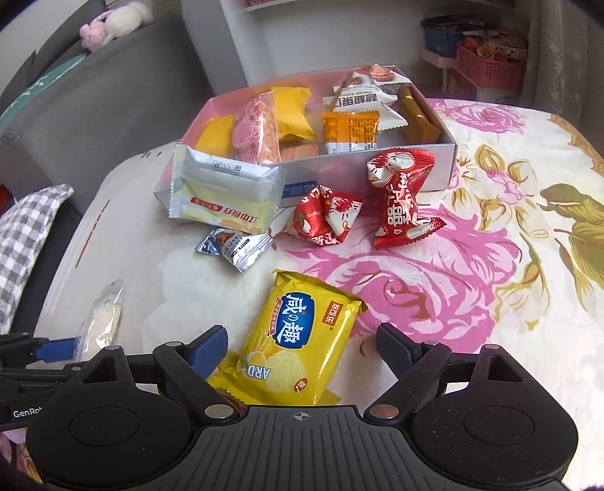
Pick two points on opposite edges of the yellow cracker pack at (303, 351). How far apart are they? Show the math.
True span: about 5.0 cm
Endpoints: (254, 326), (335, 367)
Span in the image = sqrt((335 - 254)^2 + (367 - 326)^2) = 91 px
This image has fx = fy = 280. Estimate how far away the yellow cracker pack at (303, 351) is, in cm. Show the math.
Distance = focal length * true span / span in the image = 280 * 5.0 / 91 = 15.4 cm
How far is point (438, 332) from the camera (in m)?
0.148
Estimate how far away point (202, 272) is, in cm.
21.4
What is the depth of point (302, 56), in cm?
90.5
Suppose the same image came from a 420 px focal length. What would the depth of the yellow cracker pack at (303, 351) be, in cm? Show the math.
Distance = focal length * true span / span in the image = 420 * 5.0 / 91 = 23.1 cm
